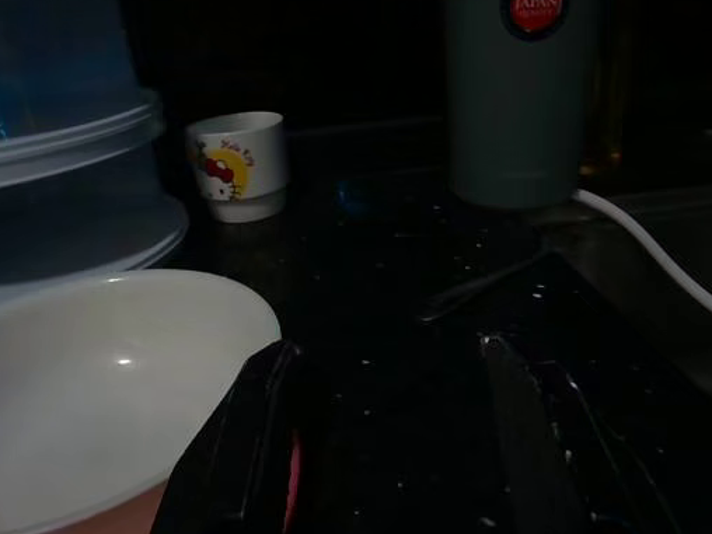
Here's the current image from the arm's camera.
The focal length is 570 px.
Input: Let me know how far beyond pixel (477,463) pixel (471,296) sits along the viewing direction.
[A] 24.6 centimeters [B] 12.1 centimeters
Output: B
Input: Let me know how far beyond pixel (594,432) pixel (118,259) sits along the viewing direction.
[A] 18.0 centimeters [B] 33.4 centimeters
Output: B
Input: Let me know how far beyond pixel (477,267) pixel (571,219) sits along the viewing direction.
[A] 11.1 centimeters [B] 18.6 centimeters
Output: A
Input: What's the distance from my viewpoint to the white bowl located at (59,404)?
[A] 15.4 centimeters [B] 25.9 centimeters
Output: B
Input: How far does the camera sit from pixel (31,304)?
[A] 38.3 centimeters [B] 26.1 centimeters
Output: B
